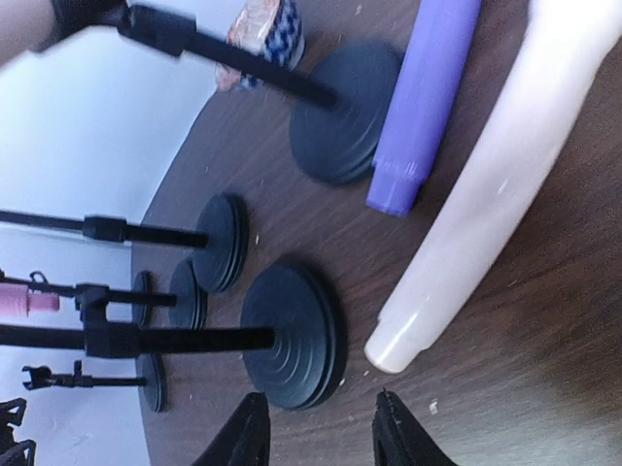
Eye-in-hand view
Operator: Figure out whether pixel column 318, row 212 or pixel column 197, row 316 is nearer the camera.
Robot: pixel column 318, row 212
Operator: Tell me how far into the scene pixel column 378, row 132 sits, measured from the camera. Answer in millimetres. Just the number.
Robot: 185
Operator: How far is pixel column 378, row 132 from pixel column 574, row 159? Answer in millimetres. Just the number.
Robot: 110
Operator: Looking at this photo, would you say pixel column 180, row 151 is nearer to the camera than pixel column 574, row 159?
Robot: no
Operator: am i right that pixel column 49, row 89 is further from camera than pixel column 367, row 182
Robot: yes
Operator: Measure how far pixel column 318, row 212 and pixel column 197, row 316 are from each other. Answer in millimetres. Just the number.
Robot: 212
